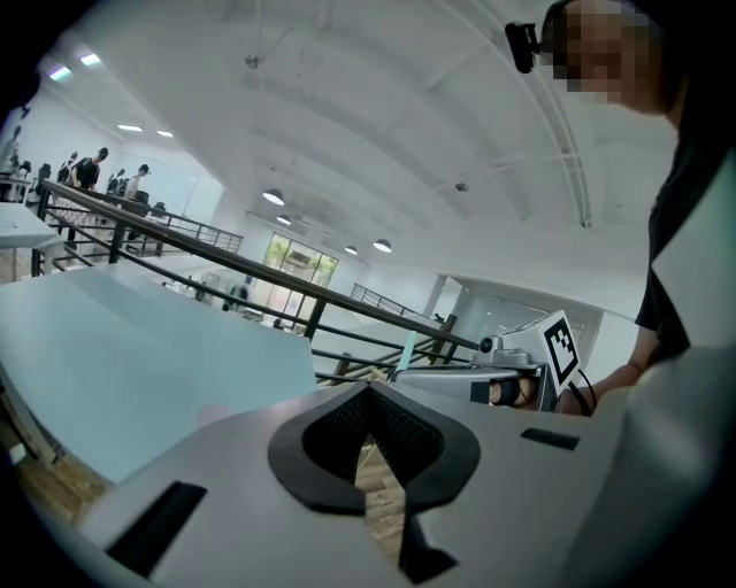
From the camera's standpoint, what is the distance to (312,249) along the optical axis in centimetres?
652.5

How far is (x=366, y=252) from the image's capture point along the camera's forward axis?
6.89 metres

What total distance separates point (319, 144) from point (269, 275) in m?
3.87

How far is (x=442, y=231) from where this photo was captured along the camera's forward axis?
15.140ft

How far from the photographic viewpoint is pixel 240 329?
686 millimetres

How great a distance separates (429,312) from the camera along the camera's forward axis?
470.7cm

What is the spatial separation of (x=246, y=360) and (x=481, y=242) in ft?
14.84

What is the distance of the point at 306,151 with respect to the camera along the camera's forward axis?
3279 mm

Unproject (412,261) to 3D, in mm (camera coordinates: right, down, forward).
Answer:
(1456, -1061, 5394)

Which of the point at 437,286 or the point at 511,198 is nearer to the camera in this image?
the point at 511,198

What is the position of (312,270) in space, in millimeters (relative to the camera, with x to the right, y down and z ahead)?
(-2109, -934, 6556)

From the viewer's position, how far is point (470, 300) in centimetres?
515.9

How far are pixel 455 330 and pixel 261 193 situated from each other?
8.60 m

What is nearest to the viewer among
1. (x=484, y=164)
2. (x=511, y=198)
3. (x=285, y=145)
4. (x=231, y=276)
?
(x=484, y=164)

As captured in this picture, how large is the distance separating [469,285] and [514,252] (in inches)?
87.61

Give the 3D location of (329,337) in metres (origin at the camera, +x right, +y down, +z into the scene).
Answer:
(-0.597, 0.689, 2.724)

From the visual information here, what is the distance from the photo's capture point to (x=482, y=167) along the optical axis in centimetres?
222.7

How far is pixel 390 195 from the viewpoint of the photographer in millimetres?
4163

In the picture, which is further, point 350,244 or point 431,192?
point 350,244

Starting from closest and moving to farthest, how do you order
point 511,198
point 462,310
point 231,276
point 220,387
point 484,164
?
point 220,387, point 484,164, point 511,198, point 462,310, point 231,276

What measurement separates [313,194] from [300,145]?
1.92m

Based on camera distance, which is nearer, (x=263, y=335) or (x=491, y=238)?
(x=263, y=335)

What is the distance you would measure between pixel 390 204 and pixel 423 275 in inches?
88.07
